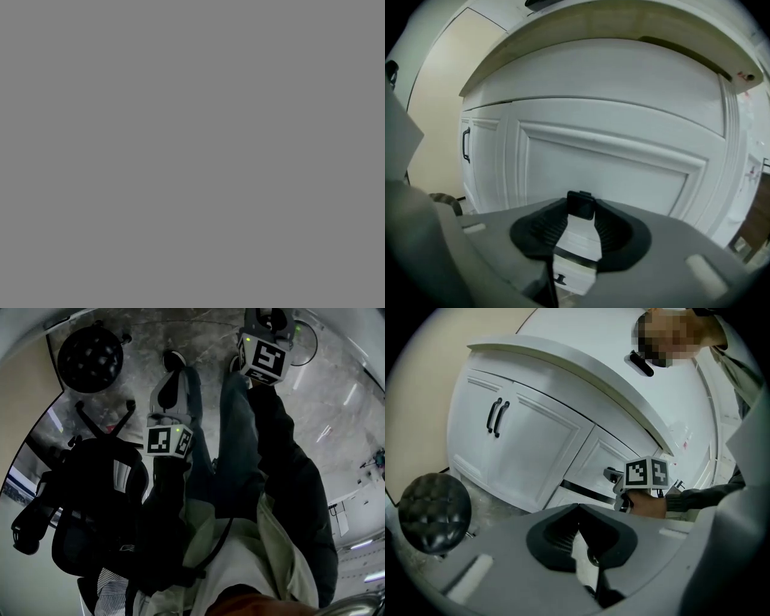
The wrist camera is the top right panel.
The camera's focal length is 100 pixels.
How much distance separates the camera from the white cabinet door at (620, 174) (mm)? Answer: Approx. 82 mm.
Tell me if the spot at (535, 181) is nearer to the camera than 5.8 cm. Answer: Nope.
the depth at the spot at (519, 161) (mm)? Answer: Approx. 126 mm.
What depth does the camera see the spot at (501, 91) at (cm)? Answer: Approx. 13.2 cm.
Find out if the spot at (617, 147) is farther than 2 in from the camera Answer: Yep.
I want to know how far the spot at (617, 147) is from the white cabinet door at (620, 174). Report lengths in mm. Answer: Approx. 24 mm.
